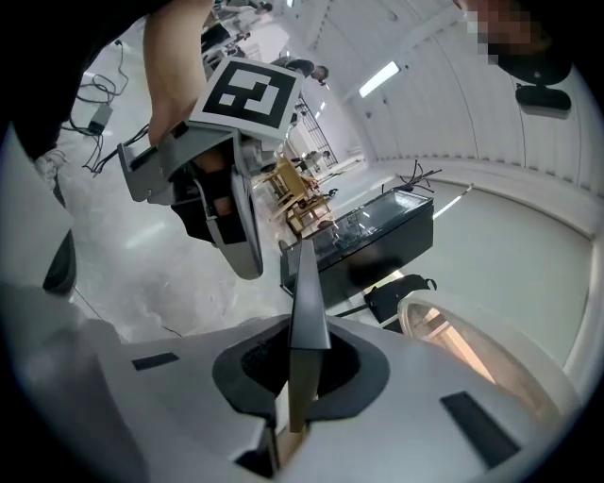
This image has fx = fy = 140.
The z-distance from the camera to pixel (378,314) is 74 centimeters.
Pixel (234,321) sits 37 centimeters from the camera.
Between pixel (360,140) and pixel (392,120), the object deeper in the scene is pixel (360,140).
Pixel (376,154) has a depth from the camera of 337 centimeters.
